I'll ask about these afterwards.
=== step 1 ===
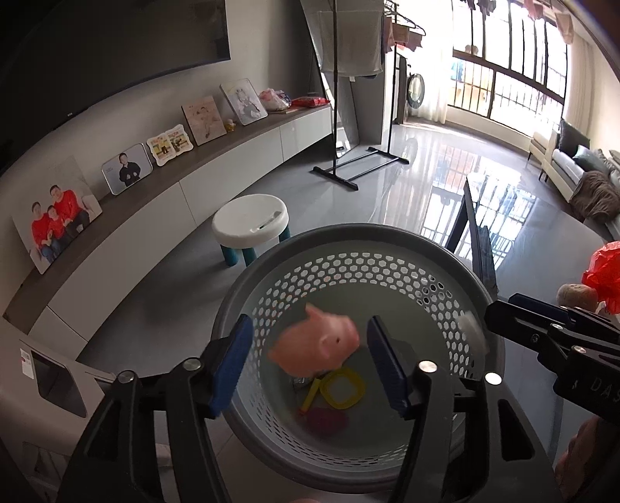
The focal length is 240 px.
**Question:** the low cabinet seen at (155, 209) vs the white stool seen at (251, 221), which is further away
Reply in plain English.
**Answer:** the white stool

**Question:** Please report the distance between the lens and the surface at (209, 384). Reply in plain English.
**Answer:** That's 7 cm.

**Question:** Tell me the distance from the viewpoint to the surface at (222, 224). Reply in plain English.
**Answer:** Estimated at 72 cm.

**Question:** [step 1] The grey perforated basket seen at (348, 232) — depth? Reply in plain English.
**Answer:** The depth is 27 cm.

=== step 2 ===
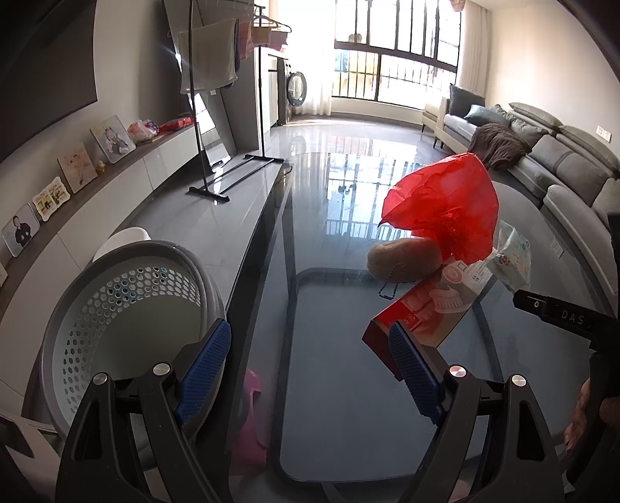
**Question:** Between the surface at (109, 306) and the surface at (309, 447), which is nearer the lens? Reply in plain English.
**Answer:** The surface at (309, 447) is in front.

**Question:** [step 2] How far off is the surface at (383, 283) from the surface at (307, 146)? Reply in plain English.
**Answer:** Around 194 cm, point to point.

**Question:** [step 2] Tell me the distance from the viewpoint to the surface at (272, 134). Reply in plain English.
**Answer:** Its depth is about 217 cm.

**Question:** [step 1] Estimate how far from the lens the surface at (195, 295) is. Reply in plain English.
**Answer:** It's about 78 cm away.

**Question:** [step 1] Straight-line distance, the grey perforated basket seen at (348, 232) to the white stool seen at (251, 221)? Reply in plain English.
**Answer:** Just about 51 cm.

